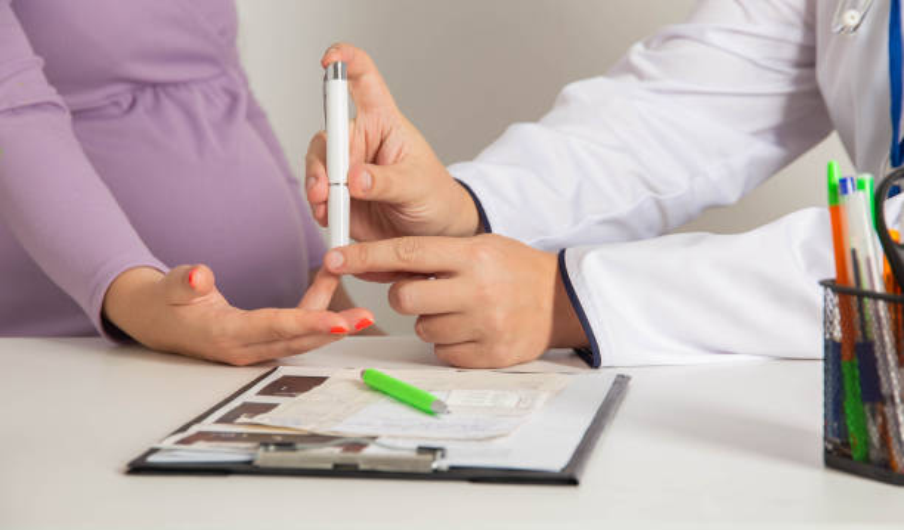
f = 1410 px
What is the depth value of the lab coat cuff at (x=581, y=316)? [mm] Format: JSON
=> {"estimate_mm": 892}
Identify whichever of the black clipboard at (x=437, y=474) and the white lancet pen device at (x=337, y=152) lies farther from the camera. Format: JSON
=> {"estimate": "white lancet pen device"}
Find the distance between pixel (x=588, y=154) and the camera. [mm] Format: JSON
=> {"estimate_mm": 1185}
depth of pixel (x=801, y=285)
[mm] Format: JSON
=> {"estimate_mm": 877}
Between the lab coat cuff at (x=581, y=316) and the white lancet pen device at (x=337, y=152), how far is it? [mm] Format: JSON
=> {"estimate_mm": 192}
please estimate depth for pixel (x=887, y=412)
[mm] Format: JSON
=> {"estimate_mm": 643}
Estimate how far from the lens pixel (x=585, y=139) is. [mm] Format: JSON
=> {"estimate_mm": 1199}
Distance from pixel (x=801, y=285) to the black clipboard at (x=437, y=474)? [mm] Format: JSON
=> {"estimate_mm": 321}
